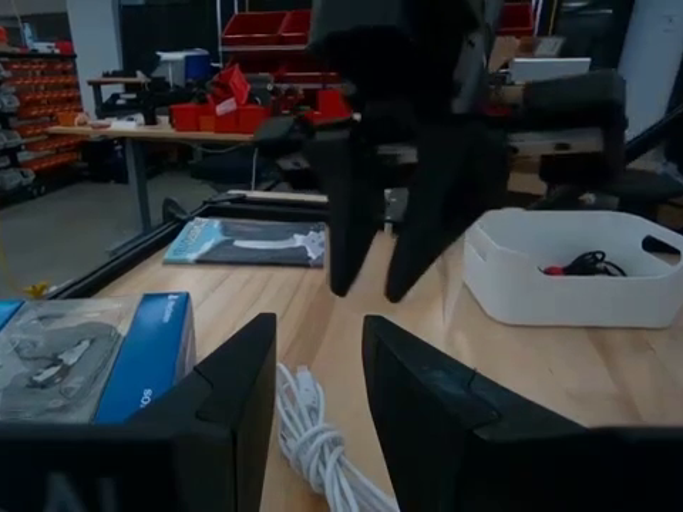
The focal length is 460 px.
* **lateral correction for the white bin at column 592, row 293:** right
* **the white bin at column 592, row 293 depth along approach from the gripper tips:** 30.7 centimetres
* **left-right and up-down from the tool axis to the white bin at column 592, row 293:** 28.5 centimetres to the right / 12.5 centimetres down
